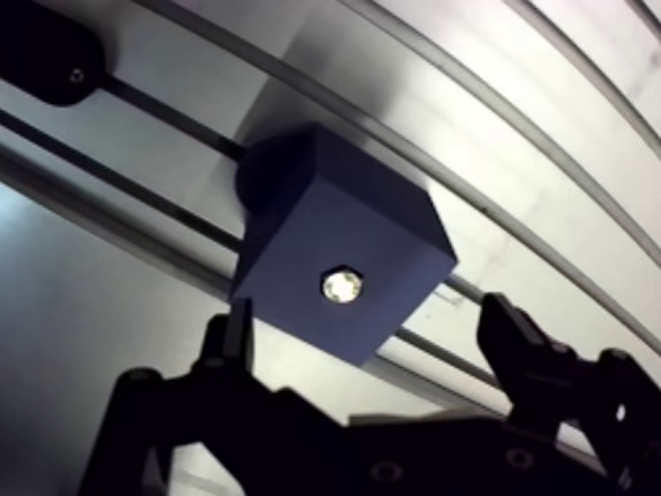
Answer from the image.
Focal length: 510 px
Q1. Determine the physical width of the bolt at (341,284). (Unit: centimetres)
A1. Probably around 2cm.

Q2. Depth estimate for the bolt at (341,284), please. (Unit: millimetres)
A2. About 217mm from the camera.

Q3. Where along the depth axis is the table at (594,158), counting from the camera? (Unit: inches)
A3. Maybe 10in.

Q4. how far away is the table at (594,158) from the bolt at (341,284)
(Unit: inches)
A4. Straight line: 7in.

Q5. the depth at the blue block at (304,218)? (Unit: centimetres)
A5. The depth is 20cm.

